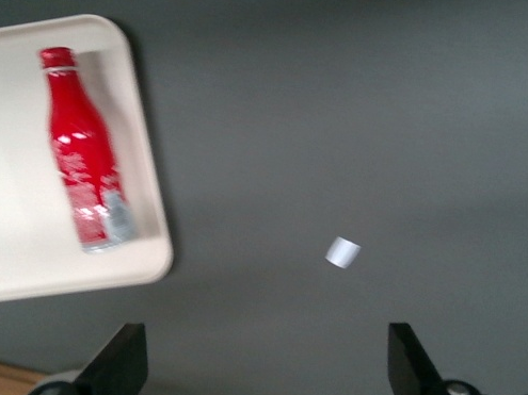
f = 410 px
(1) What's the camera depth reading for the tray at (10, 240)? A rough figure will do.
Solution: 0.43 m
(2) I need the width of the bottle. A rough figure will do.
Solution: 0.05 m
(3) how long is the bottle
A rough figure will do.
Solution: 0.19 m
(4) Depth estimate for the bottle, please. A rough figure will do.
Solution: 0.38 m
